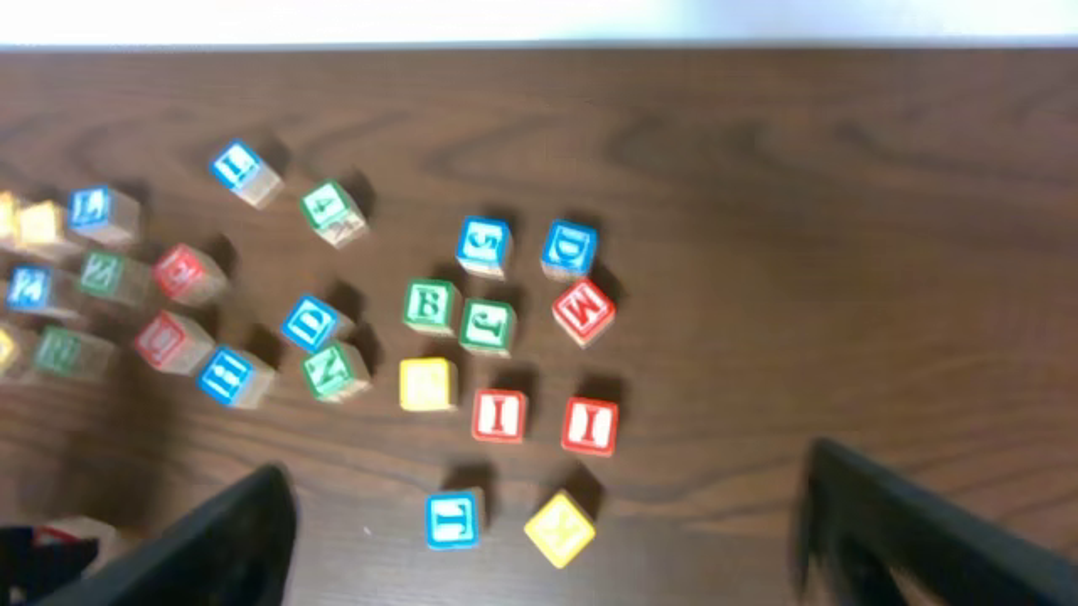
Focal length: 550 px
I need to know whether the blue block near (450, 505) is narrow enough for fingers that open to 7.3 cm. Is it? Yes
Does the yellow block near (425, 371) exceed the width that fits between gripper fingers opened to 1 cm? Yes
relative to the yellow block near (425, 371), is the blue-bordered wooden cube near (484, 246) down or up in the photo Up
Does the blue-bordered wooden cube near (484, 246) have a width larger than 2 cm? Yes
